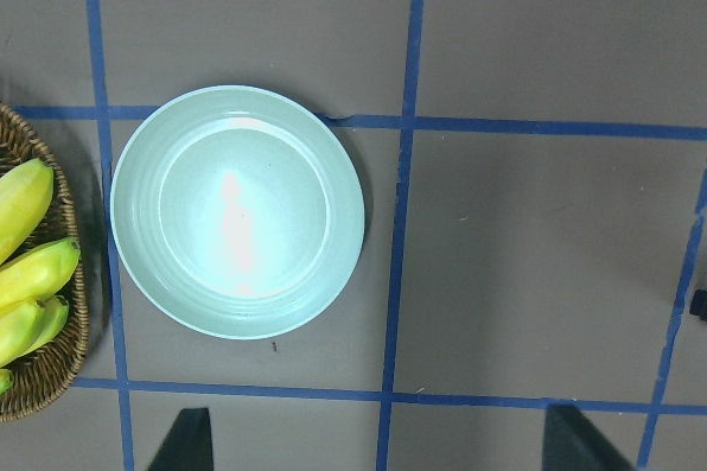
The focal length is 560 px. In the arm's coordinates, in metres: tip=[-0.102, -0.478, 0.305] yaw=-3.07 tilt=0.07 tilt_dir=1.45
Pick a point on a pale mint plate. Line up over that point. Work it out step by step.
Pale mint plate: at (239, 207)
Where the gripper would land: (363, 235)
Gap right in the image ≈ -0.100 m
Gap up in the image ≈ 0.022 m
Image right, in the arm's axes = (cos(yaw), sin(yaw)) = (cos(-3.07), sin(-3.07)) = (-0.997, -0.072)
Image up, in the arm's axes = (-sin(yaw), cos(yaw)) = (0.072, -0.997)
Move = gap right × image right + gap up × image up = -0.100 × (-0.997, -0.072) + 0.022 × (0.072, -0.997) = (0.101, -0.015) m
New position = tip + move = (-0.102, -0.478) + (0.101, -0.015) = (-0.001, -0.493) m
Distance to move = √(0.101² + (-0.015)²) = 0.102 m
Lined up to begin with (within 0.02 m)? 0.102 ≥ 0.02, so no
